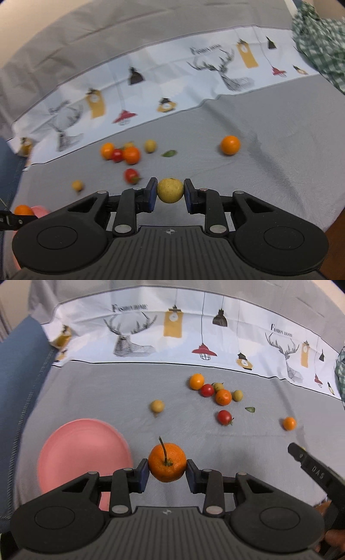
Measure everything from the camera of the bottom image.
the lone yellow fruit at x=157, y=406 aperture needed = 3.3 cm.
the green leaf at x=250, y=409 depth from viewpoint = 37.7 cm.
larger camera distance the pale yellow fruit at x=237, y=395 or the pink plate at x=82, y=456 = The pale yellow fruit.
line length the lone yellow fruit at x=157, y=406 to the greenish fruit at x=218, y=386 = 16.0 cm.
